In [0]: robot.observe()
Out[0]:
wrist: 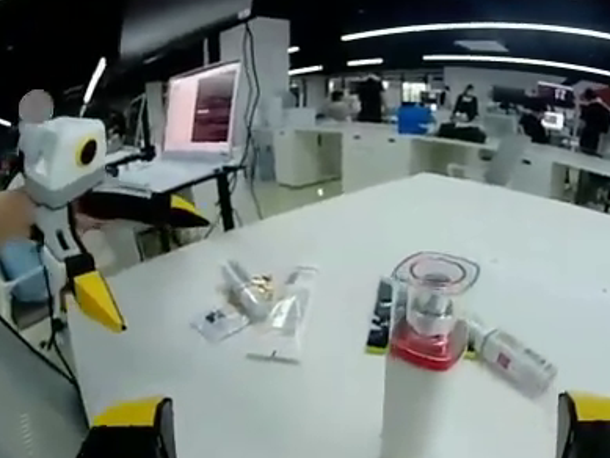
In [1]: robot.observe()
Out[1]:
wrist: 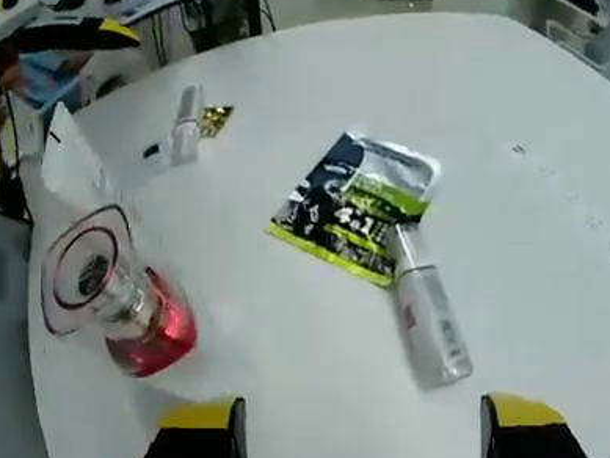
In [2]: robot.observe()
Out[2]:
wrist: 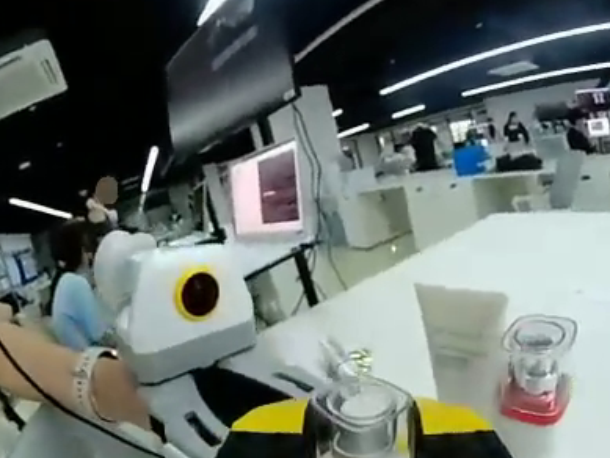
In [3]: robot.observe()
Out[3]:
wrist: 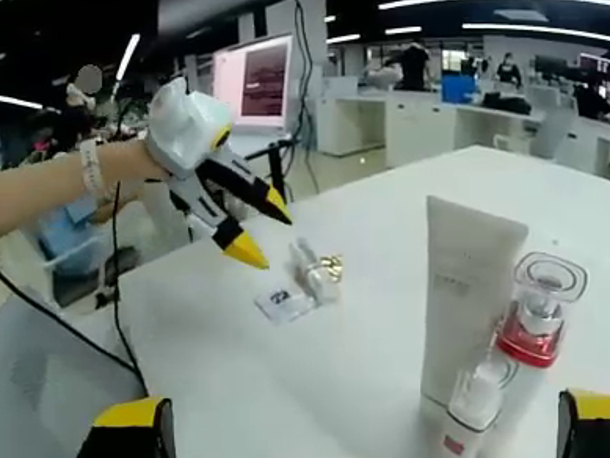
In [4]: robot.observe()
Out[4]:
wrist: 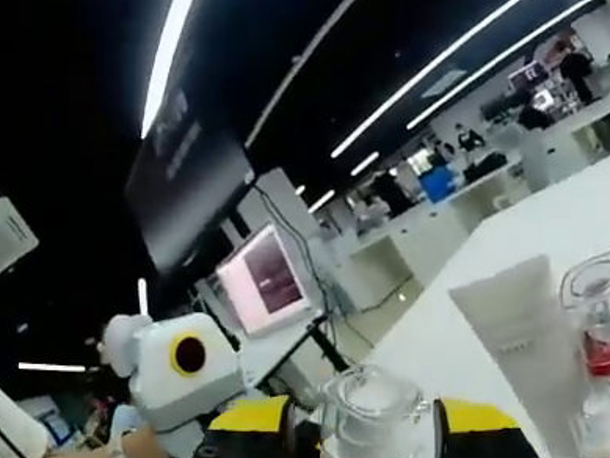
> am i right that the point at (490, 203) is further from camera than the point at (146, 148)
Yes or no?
Yes.
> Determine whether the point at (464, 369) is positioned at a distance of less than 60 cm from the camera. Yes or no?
Yes.
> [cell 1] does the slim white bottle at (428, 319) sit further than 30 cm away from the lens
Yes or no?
No.
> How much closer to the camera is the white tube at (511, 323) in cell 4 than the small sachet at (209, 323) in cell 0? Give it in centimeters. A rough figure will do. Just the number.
26
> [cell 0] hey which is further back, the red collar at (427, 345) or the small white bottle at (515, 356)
small white bottle
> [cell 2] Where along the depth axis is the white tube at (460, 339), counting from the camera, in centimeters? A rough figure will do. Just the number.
17
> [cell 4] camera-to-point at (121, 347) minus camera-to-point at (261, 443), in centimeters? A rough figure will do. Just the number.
11
